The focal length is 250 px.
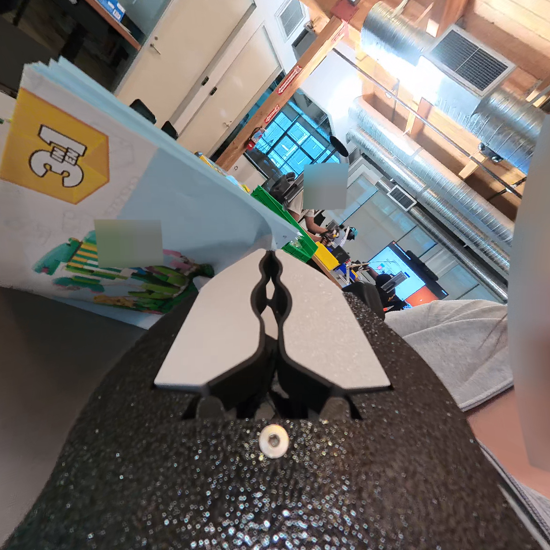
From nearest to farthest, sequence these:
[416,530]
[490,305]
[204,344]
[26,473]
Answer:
1. [416,530]
2. [204,344]
3. [26,473]
4. [490,305]

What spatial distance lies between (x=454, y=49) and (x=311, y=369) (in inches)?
130.71

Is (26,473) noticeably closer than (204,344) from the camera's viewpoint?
No

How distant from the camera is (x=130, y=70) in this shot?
3.19 meters

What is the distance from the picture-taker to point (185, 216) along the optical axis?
130 millimetres

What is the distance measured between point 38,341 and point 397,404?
8.96 inches

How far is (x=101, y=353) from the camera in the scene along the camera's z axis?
0.20 meters

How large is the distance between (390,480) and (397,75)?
3850mm

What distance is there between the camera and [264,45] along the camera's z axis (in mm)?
4144

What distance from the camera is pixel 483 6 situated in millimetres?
2416

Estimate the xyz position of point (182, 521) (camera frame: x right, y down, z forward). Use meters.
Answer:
(-0.015, 0.040, 0.040)

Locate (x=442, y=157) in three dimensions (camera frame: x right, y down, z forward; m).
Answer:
(3.299, -2.332, 4.892)

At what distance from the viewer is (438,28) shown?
2.49 meters

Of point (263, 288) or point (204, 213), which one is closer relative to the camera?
point (263, 288)

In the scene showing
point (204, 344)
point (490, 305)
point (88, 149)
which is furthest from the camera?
point (490, 305)

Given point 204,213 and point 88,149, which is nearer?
point 88,149

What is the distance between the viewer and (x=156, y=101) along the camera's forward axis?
149.22 inches

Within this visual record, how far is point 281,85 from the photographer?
11.507 feet

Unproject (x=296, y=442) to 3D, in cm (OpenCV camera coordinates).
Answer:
(0.4, 3.3, 5.0)

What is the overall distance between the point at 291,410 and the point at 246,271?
0.25 metres

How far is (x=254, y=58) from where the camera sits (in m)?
4.22

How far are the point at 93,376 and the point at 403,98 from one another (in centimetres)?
571.7

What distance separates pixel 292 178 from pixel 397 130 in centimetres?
345.3
